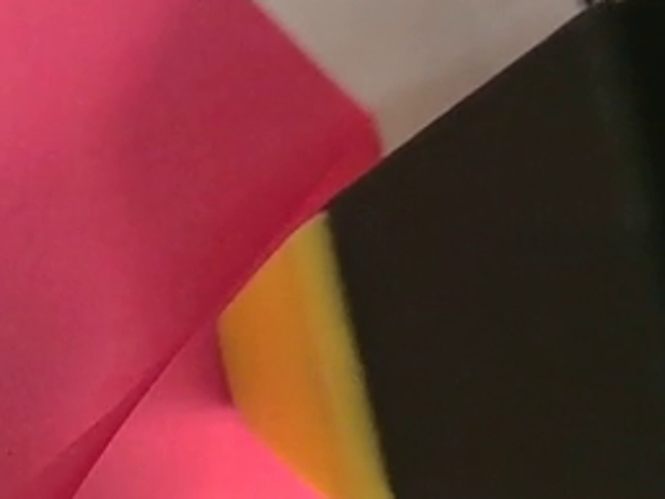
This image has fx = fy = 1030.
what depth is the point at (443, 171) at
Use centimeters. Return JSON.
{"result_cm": 10.1}
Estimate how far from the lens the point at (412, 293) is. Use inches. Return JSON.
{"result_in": 4.1}
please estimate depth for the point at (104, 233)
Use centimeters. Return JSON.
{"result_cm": 14.4}
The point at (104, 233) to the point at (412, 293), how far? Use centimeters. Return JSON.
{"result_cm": 5.7}
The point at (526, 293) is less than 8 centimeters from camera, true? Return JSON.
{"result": false}
